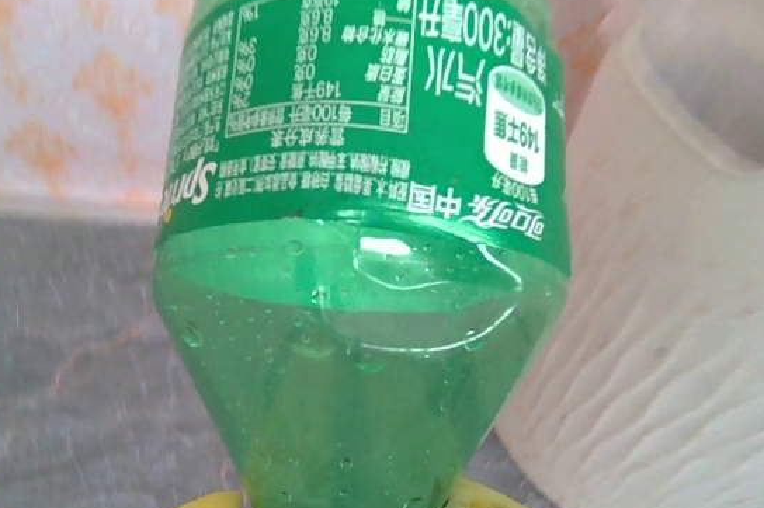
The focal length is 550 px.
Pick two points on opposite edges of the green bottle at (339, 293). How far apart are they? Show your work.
Actual size ≈ 5.3 cm
Edge pixels: (155, 293), (565, 293)
Size in the image = 565 - 155 = 410 px
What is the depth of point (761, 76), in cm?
15.7
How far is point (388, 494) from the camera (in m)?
0.070
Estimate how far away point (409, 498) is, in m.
0.072
